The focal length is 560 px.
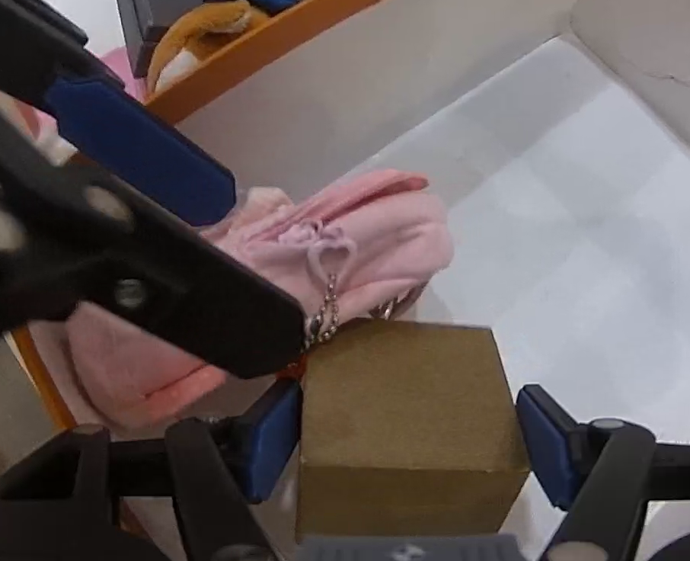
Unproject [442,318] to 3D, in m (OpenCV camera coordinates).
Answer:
(0.042, 0.017, 0.244)

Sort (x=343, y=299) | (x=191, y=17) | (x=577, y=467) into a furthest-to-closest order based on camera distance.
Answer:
(x=191, y=17), (x=343, y=299), (x=577, y=467)

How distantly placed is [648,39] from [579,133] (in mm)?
64

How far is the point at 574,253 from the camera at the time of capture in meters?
0.250

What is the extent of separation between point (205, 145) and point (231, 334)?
0.099 m

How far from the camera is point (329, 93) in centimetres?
20.7

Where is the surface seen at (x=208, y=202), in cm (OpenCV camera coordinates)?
(-3.7, -2.1, 15.1)

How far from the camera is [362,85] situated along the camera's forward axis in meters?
0.218

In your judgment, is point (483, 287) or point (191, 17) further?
point (483, 287)

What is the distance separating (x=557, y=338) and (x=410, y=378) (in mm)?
130

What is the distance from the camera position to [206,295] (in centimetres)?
9.3

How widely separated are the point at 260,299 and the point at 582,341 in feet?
0.597

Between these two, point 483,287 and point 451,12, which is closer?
point 451,12

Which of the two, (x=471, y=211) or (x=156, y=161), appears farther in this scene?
(x=471, y=211)

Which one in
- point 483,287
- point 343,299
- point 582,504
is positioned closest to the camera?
point 582,504

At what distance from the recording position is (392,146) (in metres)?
0.274

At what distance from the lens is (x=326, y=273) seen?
0.491ft

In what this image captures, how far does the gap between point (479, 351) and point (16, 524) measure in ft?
0.367

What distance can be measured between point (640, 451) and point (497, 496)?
0.155ft

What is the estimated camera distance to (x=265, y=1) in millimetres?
209

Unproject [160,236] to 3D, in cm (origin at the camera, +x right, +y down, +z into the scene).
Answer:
(-2.8, -0.6, 8.3)

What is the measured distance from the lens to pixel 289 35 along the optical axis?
16.8 cm

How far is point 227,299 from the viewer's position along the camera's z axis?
9.6 cm
